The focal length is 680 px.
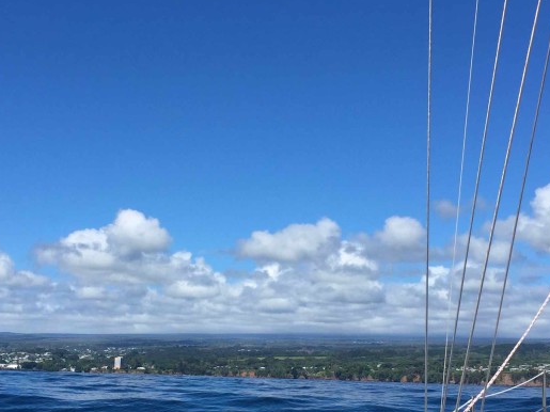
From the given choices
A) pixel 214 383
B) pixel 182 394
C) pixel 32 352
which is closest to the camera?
pixel 182 394

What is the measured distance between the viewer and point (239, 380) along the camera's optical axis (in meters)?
33.4

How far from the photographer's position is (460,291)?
5057 mm

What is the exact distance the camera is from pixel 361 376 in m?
38.4

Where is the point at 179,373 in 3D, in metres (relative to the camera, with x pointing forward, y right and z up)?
(39.24, -5.61, -9.91)

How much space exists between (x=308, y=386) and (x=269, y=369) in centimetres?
1472

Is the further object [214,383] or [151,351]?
[151,351]

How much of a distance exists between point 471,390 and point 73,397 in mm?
16366

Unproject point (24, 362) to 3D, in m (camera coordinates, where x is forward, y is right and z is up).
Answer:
(48.78, -18.50, -11.57)

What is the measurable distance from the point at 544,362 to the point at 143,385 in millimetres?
17187

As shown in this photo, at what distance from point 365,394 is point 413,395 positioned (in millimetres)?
2077

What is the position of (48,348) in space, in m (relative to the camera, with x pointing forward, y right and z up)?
(76.08, -25.94, -16.41)

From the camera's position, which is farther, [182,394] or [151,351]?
[151,351]

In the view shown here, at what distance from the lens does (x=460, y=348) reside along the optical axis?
131 feet

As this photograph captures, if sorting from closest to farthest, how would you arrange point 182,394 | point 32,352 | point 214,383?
point 182,394, point 214,383, point 32,352

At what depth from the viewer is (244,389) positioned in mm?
26919

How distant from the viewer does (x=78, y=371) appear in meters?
40.0

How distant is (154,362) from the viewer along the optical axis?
4814cm

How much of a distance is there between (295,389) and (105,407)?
1085cm

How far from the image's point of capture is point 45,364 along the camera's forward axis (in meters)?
46.2

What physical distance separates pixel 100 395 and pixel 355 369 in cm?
2267

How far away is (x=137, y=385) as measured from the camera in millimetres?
27451
